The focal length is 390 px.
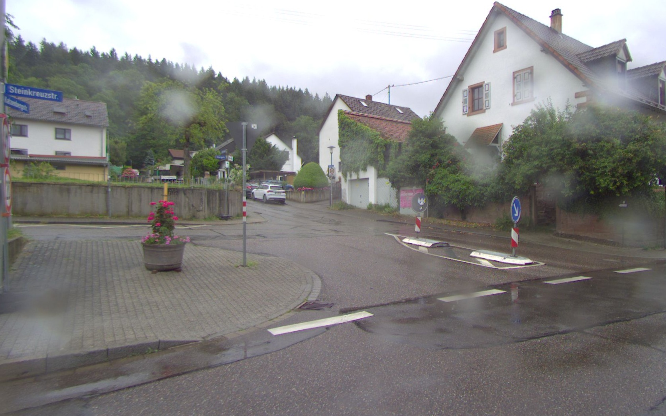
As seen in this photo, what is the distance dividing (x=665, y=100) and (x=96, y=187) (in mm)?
30322

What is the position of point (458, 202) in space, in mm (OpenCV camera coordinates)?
(6439, -269, 20071)

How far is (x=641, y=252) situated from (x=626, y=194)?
2.72 m

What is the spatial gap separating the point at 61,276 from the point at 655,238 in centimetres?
1907

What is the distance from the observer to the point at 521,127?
16123 millimetres

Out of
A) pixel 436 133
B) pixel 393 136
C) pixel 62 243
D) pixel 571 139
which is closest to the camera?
pixel 62 243

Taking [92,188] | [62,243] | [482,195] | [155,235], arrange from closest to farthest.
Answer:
[155,235], [62,243], [92,188], [482,195]

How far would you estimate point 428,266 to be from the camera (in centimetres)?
1299

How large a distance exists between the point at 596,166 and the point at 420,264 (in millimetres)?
7150

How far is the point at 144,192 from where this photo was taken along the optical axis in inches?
636

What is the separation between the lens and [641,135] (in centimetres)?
1358

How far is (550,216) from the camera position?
60.2 ft

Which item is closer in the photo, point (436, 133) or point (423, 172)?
point (423, 172)

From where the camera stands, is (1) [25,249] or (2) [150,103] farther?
(2) [150,103]

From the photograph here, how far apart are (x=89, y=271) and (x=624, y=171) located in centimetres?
1603

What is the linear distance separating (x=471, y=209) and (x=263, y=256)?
14.7 meters

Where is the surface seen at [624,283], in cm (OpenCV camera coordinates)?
(1082, 268, 1441)

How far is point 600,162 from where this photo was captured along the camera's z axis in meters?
13.6

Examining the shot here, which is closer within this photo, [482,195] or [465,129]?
[482,195]

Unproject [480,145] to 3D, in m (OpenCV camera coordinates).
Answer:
(8.20, -3.32, 21.62)

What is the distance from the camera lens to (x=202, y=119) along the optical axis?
24.9m

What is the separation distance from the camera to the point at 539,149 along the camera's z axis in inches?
593

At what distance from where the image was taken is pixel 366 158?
2711 cm
